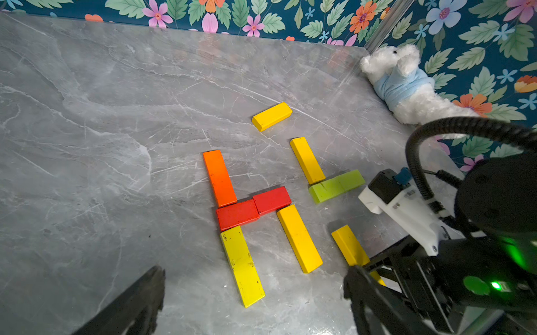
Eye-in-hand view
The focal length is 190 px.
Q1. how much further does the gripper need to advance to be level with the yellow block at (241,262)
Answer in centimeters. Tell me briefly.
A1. 10.6 centimetres along the approach axis.

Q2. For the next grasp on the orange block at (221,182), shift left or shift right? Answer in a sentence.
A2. For the orange block at (221,182), it's left.

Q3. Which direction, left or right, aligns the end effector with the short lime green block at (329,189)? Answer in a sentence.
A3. It's right for the short lime green block at (329,189).

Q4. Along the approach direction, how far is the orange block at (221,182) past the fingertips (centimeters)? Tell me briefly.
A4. 18.6 centimetres along the approach axis.

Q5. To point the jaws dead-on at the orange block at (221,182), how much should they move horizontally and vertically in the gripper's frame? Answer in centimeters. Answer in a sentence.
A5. Aligning the claw with the orange block at (221,182) in the end effector's frame takes 5.9 centimetres left and 6.0 centimetres down.

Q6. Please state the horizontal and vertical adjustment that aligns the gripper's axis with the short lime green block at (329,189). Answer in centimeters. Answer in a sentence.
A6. In the gripper frame, pointing the fingers straight at the short lime green block at (329,189) calls for a shift of 12.5 centimetres right and 9.6 centimetres down.

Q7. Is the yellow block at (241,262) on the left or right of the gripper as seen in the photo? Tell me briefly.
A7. Left, I think.

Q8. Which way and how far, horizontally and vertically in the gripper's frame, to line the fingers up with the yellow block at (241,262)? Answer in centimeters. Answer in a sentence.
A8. To center the yellow block at (241,262) on the tool axis, the gripper moves 2.4 centimetres left and 12.7 centimetres down.

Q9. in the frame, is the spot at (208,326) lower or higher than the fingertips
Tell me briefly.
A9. The spot at (208,326) is lower in the frame.

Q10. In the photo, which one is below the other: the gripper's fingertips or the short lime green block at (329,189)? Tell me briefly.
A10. In the photo, the gripper's fingertips are below the short lime green block at (329,189).

